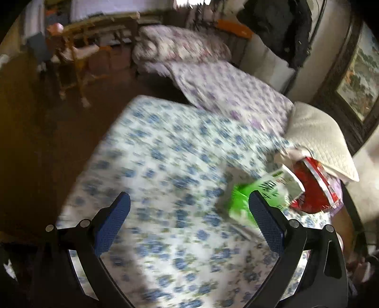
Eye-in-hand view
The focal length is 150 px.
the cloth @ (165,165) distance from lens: 0.206 metres
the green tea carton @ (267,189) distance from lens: 0.158 metres
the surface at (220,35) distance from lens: 1.275 metres
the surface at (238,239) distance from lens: 0.157 metres
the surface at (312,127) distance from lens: 0.540 metres
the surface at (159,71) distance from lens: 0.913 metres
